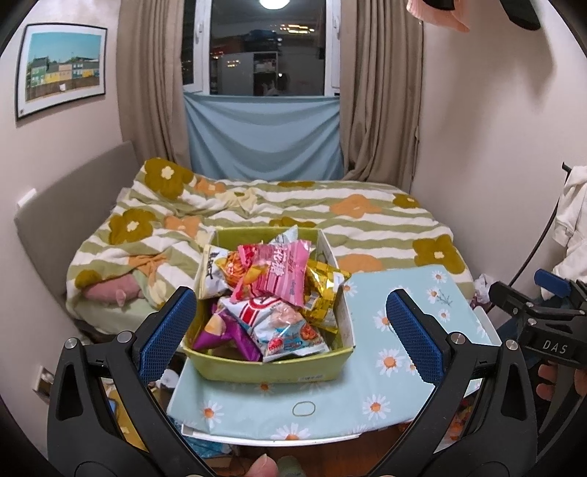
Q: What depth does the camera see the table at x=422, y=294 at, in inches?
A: 19.0 in
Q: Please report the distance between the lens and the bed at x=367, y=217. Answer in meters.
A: 1.114 m
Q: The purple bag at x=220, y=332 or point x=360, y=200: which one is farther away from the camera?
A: point x=360, y=200
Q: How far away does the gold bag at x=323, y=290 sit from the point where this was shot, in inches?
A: 13.0 in
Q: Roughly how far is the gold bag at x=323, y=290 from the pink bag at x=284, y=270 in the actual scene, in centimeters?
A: 6.9 cm
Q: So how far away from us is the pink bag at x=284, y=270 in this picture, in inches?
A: 12.4 in
